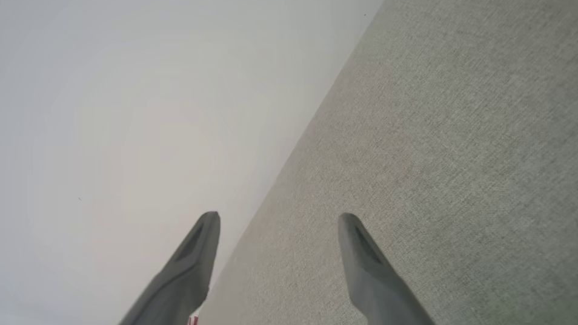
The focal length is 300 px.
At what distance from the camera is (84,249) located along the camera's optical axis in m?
0.745

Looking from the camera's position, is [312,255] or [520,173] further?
[312,255]

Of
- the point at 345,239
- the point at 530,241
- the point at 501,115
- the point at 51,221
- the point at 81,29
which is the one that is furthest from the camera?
the point at 51,221

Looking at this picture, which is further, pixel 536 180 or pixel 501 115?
pixel 501 115

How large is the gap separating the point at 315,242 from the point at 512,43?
0.194m

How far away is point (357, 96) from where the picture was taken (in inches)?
11.71

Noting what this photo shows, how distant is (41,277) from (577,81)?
1109mm

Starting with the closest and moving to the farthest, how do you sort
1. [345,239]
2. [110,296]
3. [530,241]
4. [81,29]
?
1. [345,239]
2. [530,241]
3. [81,29]
4. [110,296]

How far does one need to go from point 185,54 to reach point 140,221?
0.421 m

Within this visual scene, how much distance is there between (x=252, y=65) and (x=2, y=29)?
1.449ft

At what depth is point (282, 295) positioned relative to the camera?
288 mm

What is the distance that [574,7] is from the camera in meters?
0.140

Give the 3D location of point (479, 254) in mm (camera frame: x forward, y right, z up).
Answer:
(143, 90, -44)

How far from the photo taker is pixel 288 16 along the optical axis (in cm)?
51.0

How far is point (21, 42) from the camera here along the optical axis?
498 mm

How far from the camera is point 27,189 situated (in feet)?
2.117

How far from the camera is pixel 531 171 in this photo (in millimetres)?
135

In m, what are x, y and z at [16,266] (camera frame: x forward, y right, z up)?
(0.762, -0.747, -0.286)

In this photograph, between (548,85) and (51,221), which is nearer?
(548,85)

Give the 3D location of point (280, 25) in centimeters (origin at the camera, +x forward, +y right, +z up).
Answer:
(51.7, -1.5, 23.4)

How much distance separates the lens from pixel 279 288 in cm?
29.7

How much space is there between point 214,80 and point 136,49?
144 mm

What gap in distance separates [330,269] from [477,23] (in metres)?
0.195
